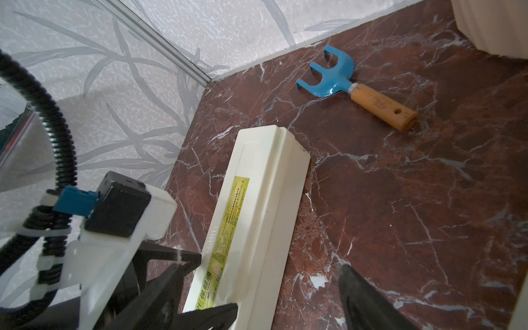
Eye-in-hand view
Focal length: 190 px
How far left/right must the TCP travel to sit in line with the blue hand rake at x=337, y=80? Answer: 12 cm to the right
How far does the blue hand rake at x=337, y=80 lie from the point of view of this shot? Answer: 27 cm
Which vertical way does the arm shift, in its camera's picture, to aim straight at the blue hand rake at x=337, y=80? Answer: up
